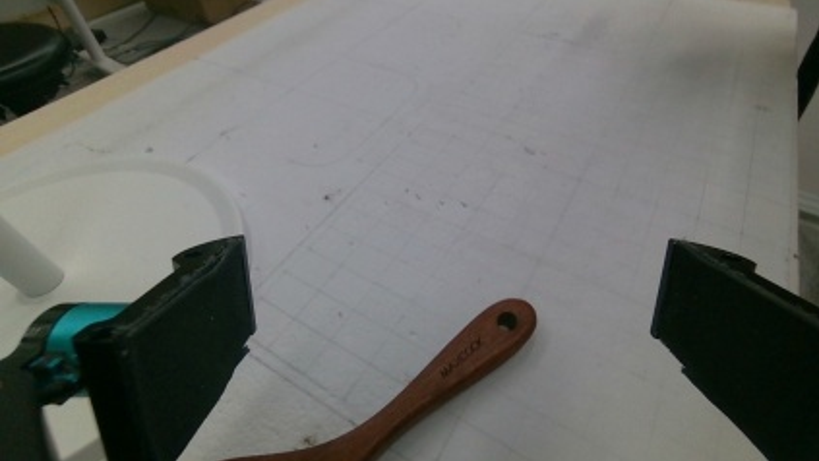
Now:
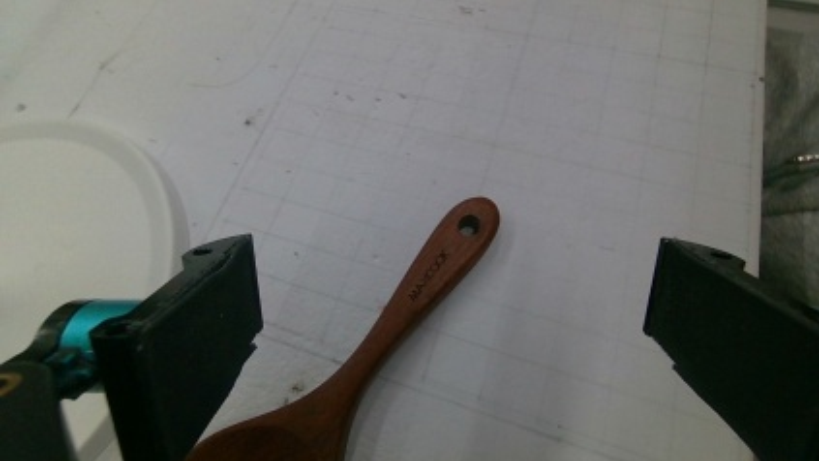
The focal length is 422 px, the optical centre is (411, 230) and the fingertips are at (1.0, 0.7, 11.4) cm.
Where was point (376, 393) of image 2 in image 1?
out of view
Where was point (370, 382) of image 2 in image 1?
[383, 450]
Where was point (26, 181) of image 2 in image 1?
[132, 202]
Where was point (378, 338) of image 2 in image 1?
[401, 406]
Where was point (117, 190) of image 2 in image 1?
[203, 225]
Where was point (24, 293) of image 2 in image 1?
[94, 292]
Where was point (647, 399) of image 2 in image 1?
out of view
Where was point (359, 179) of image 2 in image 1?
[412, 263]
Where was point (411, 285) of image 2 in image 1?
[443, 363]
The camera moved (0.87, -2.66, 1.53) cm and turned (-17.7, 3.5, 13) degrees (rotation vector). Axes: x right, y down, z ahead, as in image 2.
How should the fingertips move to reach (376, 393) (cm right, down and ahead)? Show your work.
Match in image 1: out of view, so can't triangulate
Estimated depth ≈ 17.3 cm
Right of the camera = (x - centre x) × depth / focal length = (376 - 411) × 17.3 / 422 = -1.4 cm
Down from the camera = (y - centre y) × depth / focal length = (393 - 230) × 17.3 / 422 = 6.7 cm
Offset = (right, down, depth) - fingertips = (-1.4, 6.7, 17.3) - (1.0, 0.7, 11.4) = (-2.4, 6.0, 5.9) cm
Between the fingers? no
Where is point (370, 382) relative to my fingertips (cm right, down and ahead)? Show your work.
Match in image 1: (383, 450)
Lens distortion: small
Corrected for the turn = (383, 450) rotated by (17.7, -3.5, -13) degrees = (393, 308)
Shift in y = 308 - 382 = -74 px
Pixels from centre = 308 - 230 = 78 px
Depth = (focal length × move down - pixels from centre × move ahead) / shift = (422 × (-2.66) - 78 × 1.53) / (-74) = (-1122.52 - 119.34) / (-74) = -1241.86 / (-74) = 16.8 cm
Right of the camera = (x - centre x) × depth / focal length = (370 - 411) × 16.8 / 422 = -1.6 cm
Down from the camera = (y - centre y) × depth / focal length = (382 - 230) × 16.8 / 422 = 6.1 cm
Offset = (right, down, depth) - fingertips = (-1.6, 6.1, 16.8) - (1.0, 0.7, 11.4) = (-2.6, 5.4, 5.4) cm
Between the fingers? no
